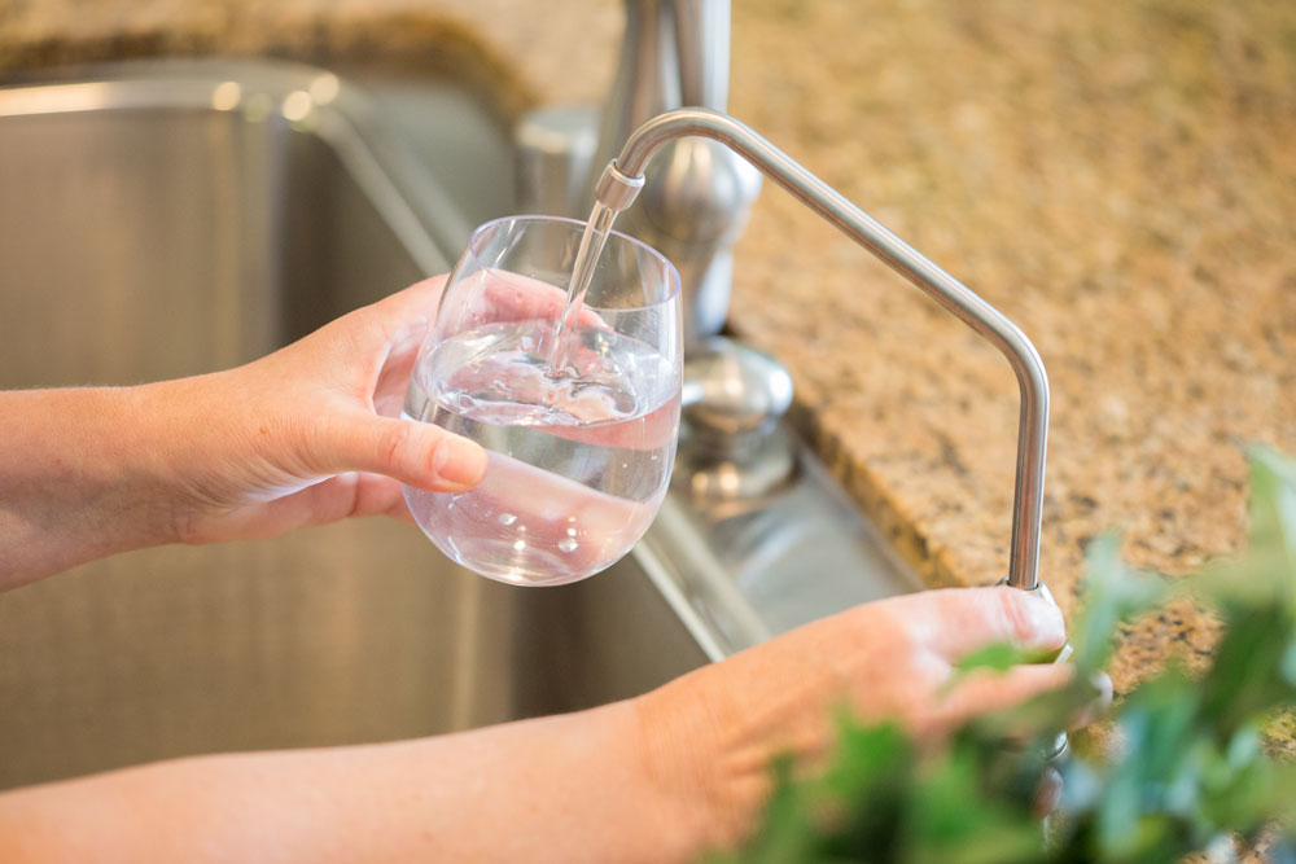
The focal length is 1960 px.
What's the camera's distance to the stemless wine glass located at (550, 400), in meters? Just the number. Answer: 0.626
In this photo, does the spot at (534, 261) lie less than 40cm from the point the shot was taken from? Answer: No.
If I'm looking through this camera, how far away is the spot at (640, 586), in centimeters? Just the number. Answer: 79.7
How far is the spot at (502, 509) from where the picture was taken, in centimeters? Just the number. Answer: 61.4
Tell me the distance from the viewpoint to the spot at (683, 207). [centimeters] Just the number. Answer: 80.6
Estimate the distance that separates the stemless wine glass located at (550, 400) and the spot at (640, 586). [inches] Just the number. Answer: 7.4
